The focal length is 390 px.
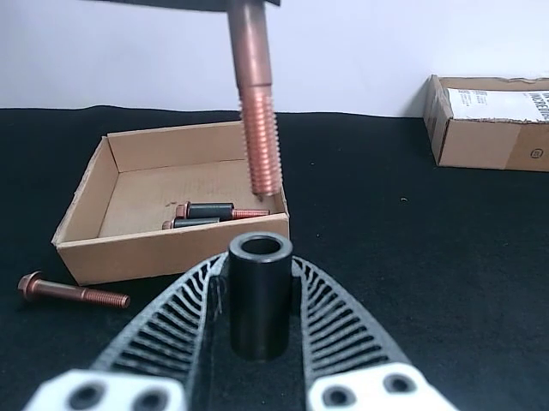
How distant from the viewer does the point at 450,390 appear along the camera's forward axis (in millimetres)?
214

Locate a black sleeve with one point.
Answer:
(260, 295)

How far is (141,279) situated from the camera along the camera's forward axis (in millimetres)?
290

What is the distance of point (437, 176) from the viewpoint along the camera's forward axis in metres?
0.37

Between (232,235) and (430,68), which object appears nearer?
(232,235)

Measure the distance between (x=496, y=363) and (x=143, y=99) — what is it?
0.47 metres

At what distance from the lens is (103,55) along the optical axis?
1.561 feet

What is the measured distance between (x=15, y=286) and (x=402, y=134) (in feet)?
1.29

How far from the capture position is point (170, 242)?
263 millimetres

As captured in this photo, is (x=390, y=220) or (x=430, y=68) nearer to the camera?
(x=390, y=220)

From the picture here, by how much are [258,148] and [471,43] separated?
40.7cm

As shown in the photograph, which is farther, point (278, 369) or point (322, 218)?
point (322, 218)

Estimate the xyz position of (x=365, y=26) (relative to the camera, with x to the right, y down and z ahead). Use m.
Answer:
(0.103, -0.188, 0.421)

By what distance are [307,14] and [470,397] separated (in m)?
0.38

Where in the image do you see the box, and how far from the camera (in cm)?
(154, 249), 26.5 cm

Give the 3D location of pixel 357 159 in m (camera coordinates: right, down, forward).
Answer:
(0.090, -0.042, 0.401)

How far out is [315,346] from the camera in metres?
0.09

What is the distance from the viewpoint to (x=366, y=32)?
42.4cm

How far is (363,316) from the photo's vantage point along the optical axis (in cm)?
9.7
